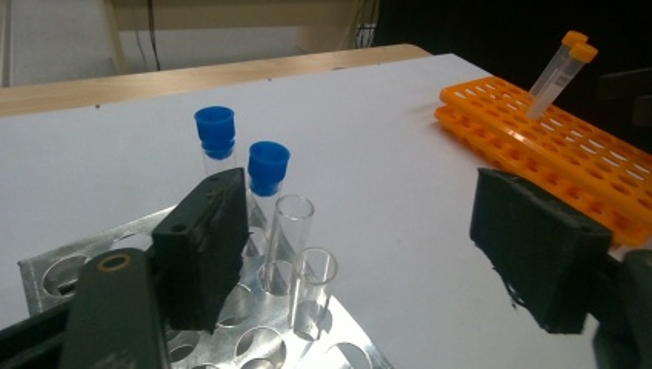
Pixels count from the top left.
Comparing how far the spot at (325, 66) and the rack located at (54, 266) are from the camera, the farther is the spot at (325, 66).
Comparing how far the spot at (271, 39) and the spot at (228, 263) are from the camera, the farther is the spot at (271, 39).
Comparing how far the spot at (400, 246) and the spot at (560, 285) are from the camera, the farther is the spot at (400, 246).
